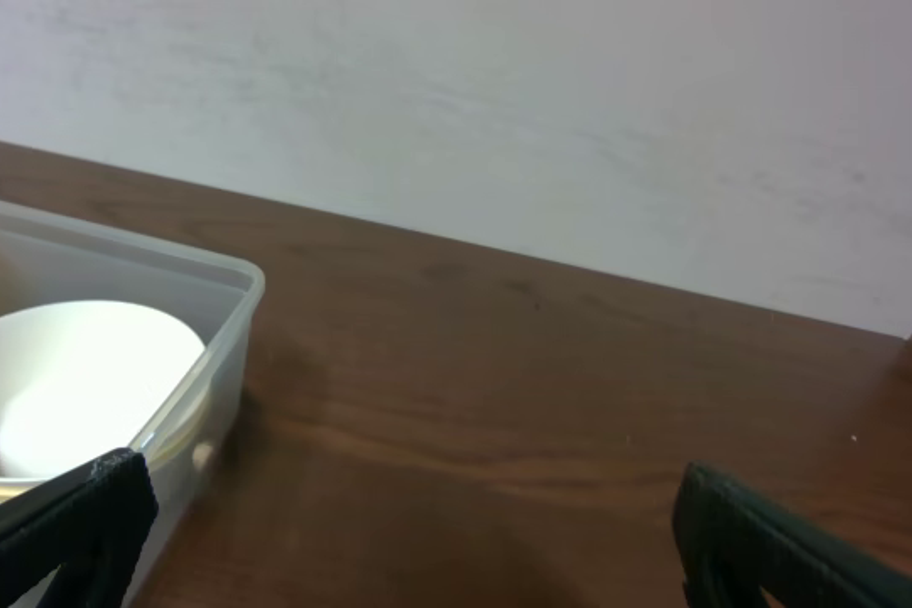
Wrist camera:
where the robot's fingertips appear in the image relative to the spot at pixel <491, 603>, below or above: Above
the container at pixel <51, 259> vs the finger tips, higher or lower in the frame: Higher
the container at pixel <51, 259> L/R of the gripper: Left
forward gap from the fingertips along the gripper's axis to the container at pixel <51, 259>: 8 inches
